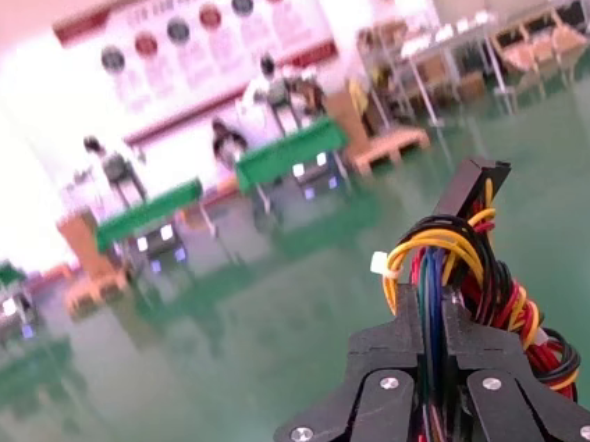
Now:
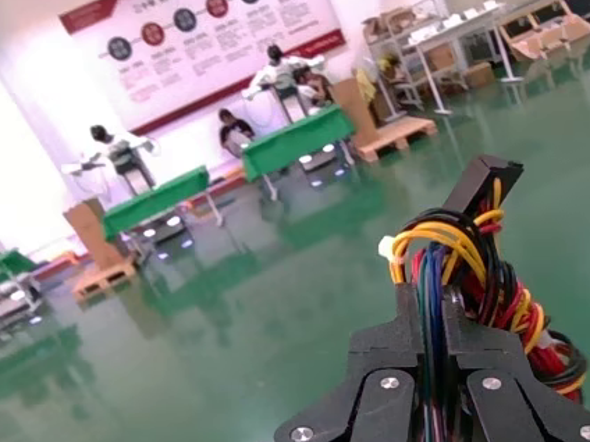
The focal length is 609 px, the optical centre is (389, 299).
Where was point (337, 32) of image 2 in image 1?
[330, 44]
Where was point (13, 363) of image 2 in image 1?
[4, 376]
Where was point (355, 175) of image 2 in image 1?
[348, 187]
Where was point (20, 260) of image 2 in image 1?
[12, 272]
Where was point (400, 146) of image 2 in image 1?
[392, 157]
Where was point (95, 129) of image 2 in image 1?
[88, 141]
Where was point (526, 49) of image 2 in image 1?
[518, 60]
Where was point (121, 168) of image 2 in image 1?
[114, 180]
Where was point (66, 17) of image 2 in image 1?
[59, 29]
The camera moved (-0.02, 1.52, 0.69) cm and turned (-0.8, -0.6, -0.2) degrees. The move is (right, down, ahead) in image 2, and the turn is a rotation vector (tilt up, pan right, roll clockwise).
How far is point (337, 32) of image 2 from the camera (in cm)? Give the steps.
Same point in image 1: (330, 44)
Lens distortion: small
Without the rotation = (330, 44) rotated by (0.8, 0.6, 0.2) degrees = (337, 34)
Shift in y = 34 − 32 = 2 px, too small to triangulate
Depth by eye ≈ 684.3 cm
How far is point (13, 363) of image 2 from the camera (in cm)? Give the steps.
Same point in image 1: (4, 376)
Lens distortion: small
Without the rotation = (4, 376) rotated by (0.8, 0.6, 0.2) degrees = (13, 366)
Shift in y = 366 − 363 = 3 px, too small to triangulate
Depth by eye ≈ 441.1 cm
